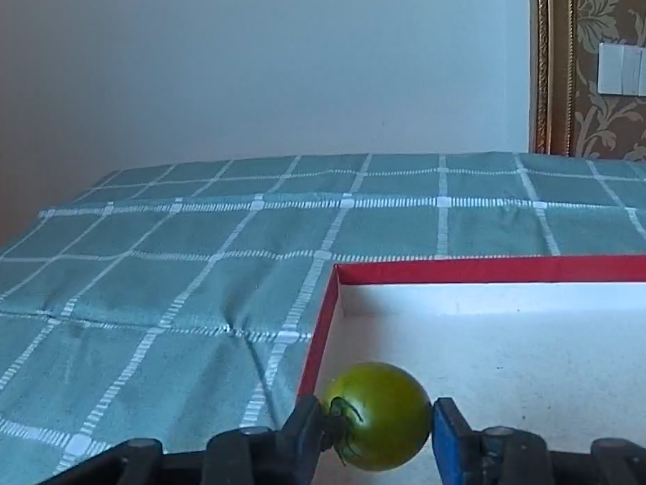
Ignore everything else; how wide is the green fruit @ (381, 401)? 24 millimeters
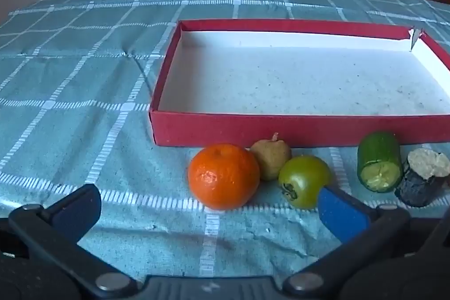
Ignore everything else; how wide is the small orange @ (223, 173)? 43 millimeters
